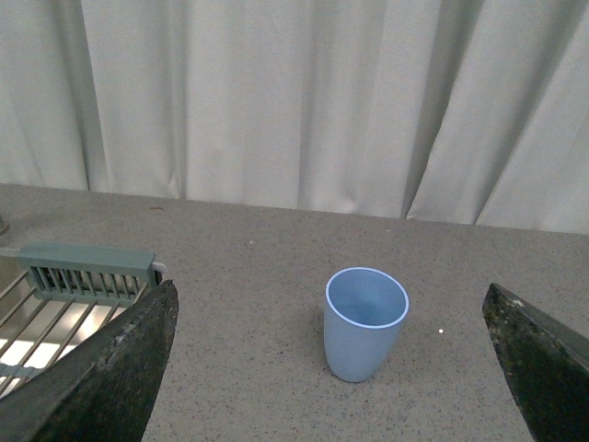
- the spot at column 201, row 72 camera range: 55 centimeters
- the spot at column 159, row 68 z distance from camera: 56 centimeters
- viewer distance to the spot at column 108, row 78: 56 centimeters
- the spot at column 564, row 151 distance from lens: 56 centimeters
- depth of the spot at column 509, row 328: 9 centimeters
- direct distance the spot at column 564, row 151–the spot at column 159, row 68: 64 centimeters
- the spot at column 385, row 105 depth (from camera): 55 centimeters
